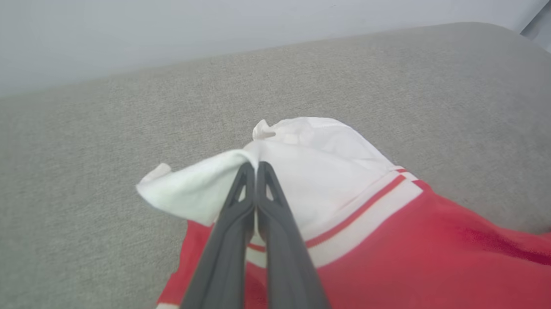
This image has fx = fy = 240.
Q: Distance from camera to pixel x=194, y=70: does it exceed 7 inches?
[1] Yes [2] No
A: [1]
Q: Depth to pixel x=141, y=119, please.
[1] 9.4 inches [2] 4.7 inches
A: [1]
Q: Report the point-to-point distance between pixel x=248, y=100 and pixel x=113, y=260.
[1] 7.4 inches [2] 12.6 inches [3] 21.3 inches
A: [1]
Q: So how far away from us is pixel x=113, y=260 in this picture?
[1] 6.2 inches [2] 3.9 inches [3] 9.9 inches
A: [1]
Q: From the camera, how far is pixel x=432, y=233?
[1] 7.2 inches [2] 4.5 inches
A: [1]
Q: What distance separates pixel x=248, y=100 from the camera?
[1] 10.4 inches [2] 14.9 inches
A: [1]
